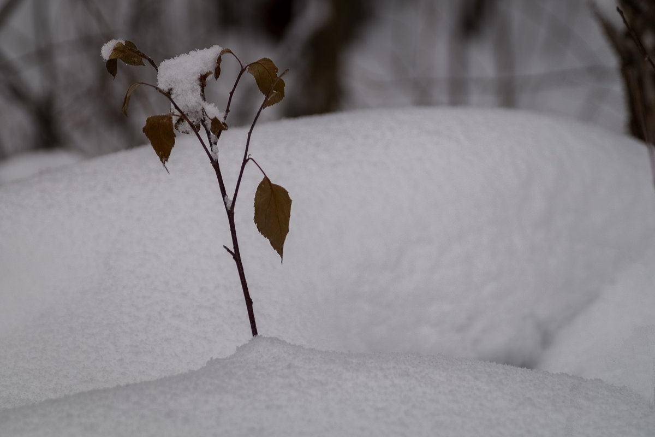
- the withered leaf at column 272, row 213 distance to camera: 0.50 meters
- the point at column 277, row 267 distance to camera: 0.56 meters
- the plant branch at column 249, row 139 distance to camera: 0.50 meters
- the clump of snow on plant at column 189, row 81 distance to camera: 0.51 meters
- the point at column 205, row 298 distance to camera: 0.53 meters
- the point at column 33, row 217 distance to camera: 0.57 meters
